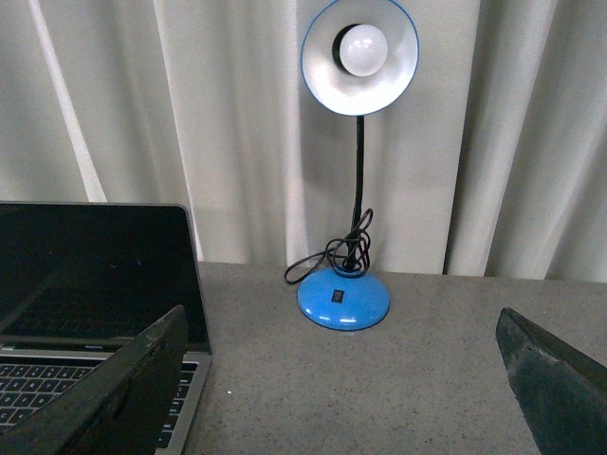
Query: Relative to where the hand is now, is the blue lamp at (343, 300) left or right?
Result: right
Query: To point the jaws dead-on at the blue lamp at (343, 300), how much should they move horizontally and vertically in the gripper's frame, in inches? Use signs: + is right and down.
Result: [1.9, 11.1]
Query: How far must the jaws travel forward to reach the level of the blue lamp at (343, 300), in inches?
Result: 13.3
